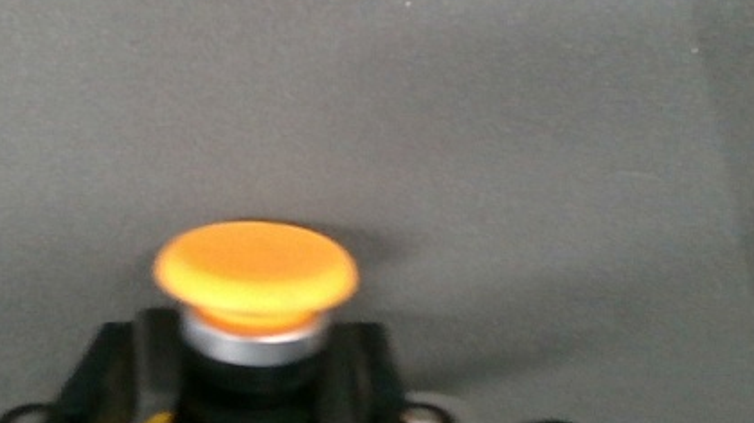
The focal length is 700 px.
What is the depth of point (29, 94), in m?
0.16
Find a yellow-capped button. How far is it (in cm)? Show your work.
Pixel: (256, 278)
Edge pixels: (157, 279), (357, 279)
Span in pixels = 357 − 157 = 200 px
Physical span ≈ 3.9 cm
Depth = focal length × physical span / span in pixels = 700 × 3.9 / 200 = 13.7 cm
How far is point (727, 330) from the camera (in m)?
0.16
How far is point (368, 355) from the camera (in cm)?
14.2
